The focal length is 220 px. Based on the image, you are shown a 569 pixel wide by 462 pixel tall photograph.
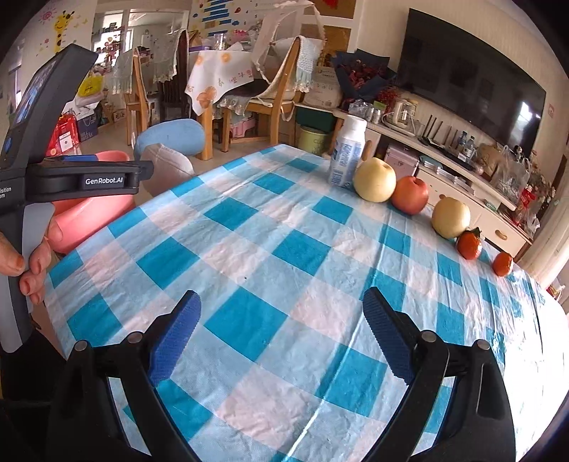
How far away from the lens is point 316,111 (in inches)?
52.95

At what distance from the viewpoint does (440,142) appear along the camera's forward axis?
3.903 feet

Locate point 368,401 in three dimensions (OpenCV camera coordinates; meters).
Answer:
(0.074, 0.145, 0.133)

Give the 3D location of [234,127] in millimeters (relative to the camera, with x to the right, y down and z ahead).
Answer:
(-383, -865, 1631)

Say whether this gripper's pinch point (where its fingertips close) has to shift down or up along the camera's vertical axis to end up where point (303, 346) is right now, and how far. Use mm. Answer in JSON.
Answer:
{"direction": "down", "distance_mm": 63}

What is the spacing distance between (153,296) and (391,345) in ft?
0.660

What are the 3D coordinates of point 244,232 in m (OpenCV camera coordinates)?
(-0.046, 0.001, 0.268)

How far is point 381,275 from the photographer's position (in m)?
0.245

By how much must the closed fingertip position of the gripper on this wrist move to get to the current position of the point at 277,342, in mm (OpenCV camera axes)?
(-4, 59, 42)

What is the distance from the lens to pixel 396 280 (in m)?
0.242

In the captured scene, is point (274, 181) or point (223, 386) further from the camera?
point (274, 181)

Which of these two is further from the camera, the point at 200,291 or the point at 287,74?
the point at 287,74

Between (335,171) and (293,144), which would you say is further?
(293,144)

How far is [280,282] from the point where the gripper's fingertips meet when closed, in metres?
0.093

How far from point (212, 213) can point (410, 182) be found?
0.338 meters

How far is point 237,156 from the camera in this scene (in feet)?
4.935

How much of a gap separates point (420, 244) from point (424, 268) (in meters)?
0.057

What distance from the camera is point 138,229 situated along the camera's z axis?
9.48 inches

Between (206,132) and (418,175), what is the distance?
138.6 cm

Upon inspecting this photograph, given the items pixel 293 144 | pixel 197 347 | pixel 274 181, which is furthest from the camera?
pixel 293 144

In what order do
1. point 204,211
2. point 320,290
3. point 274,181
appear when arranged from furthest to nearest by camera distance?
point 274,181
point 204,211
point 320,290

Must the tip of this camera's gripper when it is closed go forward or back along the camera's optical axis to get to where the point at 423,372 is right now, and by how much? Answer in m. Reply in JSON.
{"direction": "back", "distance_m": 0.081}

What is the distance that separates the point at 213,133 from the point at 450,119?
1.851m

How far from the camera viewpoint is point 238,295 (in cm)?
20.1

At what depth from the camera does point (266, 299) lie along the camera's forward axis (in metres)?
0.203

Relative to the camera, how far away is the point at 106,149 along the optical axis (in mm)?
1515

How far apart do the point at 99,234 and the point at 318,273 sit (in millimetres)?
286
